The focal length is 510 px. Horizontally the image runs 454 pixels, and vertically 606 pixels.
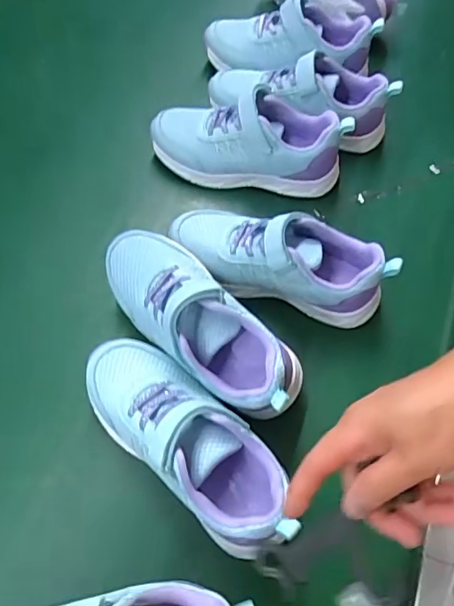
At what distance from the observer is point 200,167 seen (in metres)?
0.575

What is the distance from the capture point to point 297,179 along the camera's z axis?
562mm

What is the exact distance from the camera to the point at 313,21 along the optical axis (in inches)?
25.64

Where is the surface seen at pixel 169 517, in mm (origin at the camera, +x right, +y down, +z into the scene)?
(-51, 193, 458)

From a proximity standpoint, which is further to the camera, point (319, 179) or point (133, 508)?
point (319, 179)

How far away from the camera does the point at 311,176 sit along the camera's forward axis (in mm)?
562

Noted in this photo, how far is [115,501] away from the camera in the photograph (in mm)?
471

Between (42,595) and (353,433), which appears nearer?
(353,433)

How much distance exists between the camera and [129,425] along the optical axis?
1.293 feet

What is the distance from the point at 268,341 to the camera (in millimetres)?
407

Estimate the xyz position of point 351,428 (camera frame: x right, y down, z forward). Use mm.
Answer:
(72, 72, 294)

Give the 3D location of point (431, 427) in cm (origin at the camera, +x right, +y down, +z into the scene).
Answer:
(11.0, 6.7, 27.3)

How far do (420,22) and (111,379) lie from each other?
26.57 inches

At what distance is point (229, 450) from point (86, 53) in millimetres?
1070

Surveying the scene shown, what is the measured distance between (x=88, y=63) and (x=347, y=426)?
45.07 inches

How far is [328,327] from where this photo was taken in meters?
0.503

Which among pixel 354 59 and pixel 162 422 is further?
pixel 354 59

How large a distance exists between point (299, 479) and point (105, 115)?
1237mm

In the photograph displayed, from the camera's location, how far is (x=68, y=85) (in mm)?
1173

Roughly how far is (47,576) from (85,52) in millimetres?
1070

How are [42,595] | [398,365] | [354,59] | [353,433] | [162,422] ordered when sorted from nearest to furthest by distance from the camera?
[353,433] < [162,422] < [42,595] < [398,365] < [354,59]

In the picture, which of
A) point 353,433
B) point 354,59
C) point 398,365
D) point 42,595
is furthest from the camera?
point 354,59

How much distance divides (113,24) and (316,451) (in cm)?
117.1
